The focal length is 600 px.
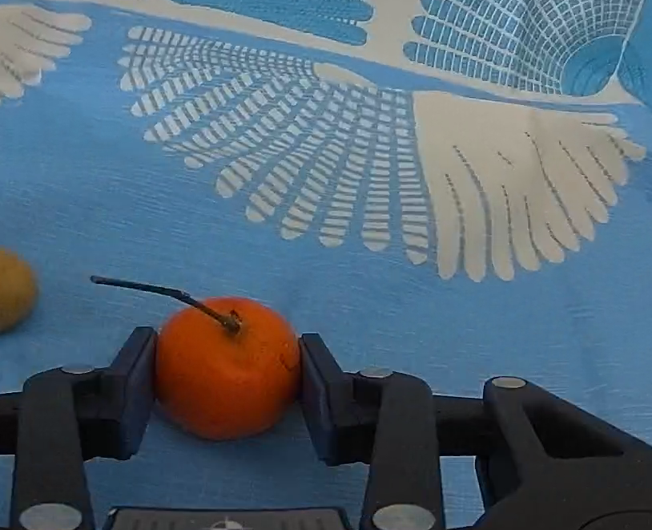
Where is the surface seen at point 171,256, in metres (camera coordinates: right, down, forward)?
(-0.049, -0.003, 0.187)

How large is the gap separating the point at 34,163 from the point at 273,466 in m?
0.145

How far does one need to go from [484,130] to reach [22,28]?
235 mm

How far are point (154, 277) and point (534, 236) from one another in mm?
144

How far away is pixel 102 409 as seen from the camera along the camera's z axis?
0.302 feet

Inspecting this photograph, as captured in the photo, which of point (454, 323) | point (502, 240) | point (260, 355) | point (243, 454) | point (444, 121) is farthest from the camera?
point (444, 121)

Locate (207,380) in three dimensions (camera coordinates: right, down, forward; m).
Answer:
(-0.024, 0.024, 0.120)

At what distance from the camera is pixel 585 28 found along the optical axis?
31.2cm

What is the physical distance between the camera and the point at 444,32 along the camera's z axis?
12.15 inches

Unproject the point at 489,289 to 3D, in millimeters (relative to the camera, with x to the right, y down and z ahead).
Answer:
(57, 9, 205)

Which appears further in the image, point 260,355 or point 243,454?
point 243,454

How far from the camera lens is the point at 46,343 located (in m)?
0.155

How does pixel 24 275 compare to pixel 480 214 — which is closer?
pixel 24 275

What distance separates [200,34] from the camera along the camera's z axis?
28.9cm

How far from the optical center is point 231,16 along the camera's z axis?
0.988ft

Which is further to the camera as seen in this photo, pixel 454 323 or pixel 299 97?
pixel 299 97

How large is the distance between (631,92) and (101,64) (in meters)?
0.306

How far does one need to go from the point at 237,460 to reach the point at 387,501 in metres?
0.085

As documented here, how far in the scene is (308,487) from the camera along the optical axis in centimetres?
14.4

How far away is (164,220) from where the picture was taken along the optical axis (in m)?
0.199

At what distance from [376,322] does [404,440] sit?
10.4 centimetres

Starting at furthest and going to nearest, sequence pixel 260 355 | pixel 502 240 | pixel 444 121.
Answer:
pixel 444 121 > pixel 502 240 > pixel 260 355

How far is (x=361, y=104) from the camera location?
265mm
